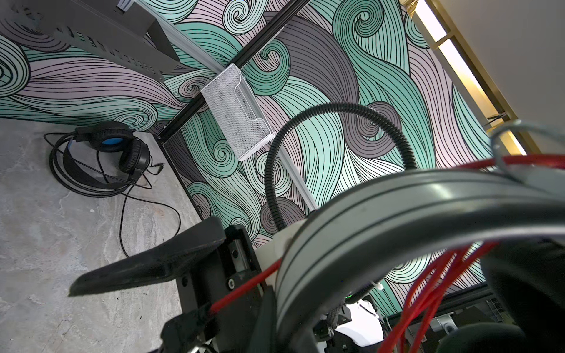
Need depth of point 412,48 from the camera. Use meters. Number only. 0.598
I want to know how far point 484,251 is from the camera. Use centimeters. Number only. 8.1
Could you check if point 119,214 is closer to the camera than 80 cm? Yes
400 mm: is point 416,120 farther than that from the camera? Yes
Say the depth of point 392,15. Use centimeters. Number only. 60.1
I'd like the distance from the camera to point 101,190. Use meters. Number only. 0.542
